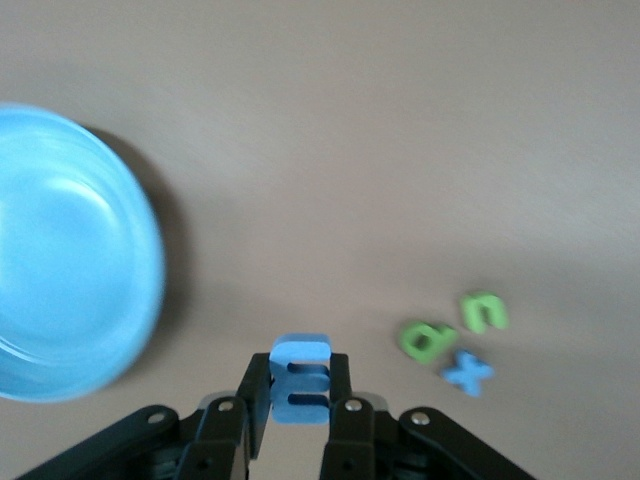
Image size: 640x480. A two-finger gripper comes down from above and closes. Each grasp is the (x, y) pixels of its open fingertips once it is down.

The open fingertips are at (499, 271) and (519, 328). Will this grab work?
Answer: No

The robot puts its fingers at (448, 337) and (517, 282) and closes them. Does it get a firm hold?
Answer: No

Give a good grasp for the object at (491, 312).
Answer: [[475, 275], [487, 343]]

